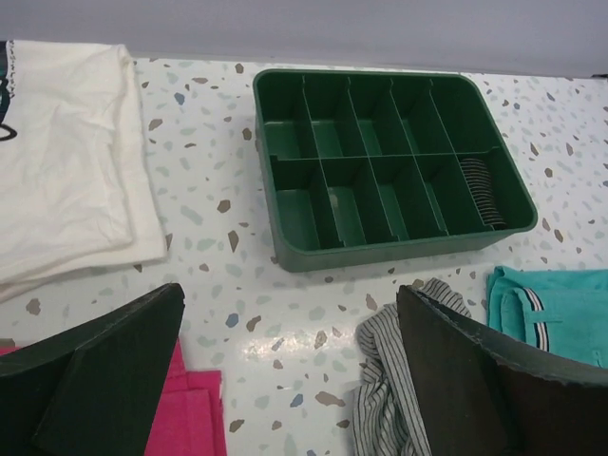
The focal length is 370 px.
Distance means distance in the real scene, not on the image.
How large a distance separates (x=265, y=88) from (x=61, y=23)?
27.2 centimetres

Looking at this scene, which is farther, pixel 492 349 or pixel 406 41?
pixel 406 41

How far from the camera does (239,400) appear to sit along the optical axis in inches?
13.98

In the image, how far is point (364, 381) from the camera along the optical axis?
1.270 ft

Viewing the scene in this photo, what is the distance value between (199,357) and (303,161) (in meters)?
0.23

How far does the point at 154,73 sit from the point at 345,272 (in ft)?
1.22

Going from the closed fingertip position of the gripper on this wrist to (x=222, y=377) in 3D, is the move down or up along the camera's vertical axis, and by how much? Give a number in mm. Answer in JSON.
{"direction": "down", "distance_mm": 119}

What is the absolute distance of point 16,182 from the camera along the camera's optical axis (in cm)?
38.6

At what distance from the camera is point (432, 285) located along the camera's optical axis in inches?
17.19

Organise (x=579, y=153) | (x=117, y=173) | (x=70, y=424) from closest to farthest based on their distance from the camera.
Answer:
1. (x=70, y=424)
2. (x=117, y=173)
3. (x=579, y=153)

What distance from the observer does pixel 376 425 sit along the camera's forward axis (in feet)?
1.19

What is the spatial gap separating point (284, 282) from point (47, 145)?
12.06 inches

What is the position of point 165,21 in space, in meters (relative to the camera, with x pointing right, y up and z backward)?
(-0.188, 0.273, -0.477)

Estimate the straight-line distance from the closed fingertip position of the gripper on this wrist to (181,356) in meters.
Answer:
0.24

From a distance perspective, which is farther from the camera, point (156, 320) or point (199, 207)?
point (199, 207)

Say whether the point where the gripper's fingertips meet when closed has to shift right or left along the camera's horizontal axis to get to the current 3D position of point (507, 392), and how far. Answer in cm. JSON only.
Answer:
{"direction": "right", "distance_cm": 4.5}

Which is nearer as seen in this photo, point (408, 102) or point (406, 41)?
point (408, 102)

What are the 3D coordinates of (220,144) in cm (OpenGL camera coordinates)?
(-11.5, 11.1, -47.5)

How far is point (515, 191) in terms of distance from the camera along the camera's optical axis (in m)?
0.45

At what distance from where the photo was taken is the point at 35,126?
1.366 feet

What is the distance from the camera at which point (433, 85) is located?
0.50 m

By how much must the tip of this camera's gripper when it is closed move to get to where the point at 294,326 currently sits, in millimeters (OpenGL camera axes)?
(-9, -77, -248)

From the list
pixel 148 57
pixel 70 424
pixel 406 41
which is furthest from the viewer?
pixel 406 41

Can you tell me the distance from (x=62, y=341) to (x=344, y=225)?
0.39 meters

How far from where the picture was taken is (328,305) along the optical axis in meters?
0.41

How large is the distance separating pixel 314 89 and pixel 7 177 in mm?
357

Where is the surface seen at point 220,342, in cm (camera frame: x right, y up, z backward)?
(-9.0, -11.3, -37.4)
